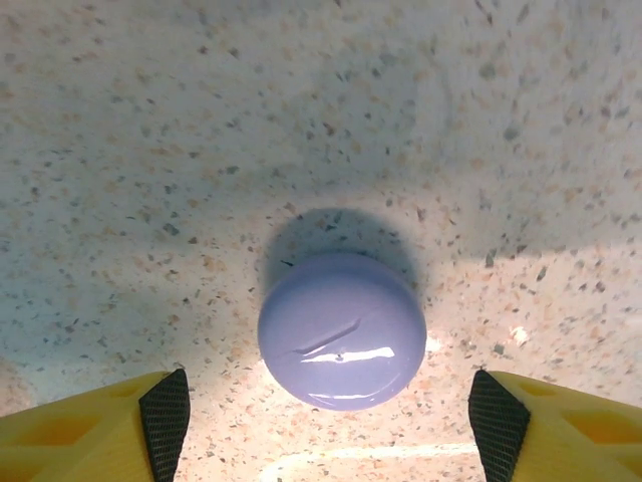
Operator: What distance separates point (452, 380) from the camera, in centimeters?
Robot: 13.3 cm.
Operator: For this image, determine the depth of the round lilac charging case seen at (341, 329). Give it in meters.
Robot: 0.107 m.
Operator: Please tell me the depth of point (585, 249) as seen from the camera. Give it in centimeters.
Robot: 11.3 cm.
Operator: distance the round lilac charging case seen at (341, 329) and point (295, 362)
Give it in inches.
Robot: 0.7 in.
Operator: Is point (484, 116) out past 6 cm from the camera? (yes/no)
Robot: Yes.
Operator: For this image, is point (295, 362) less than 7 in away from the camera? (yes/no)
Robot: Yes.
